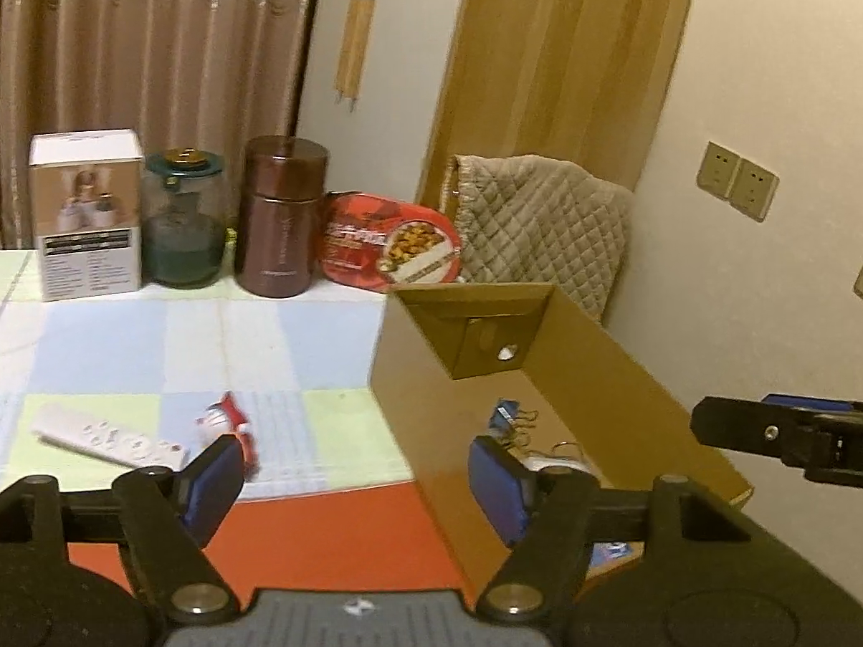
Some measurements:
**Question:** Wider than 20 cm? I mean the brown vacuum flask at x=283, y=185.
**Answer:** no

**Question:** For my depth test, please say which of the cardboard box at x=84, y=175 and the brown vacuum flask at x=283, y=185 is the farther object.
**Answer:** My answer is the brown vacuum flask.

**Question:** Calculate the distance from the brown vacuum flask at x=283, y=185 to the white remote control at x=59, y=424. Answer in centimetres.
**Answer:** Best guess: 37.7 cm.

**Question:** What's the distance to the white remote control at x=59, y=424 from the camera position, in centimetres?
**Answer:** Roughly 42.8 cm from the viewpoint.

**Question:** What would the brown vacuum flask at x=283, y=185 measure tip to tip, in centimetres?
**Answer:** That's around 21.2 cm.

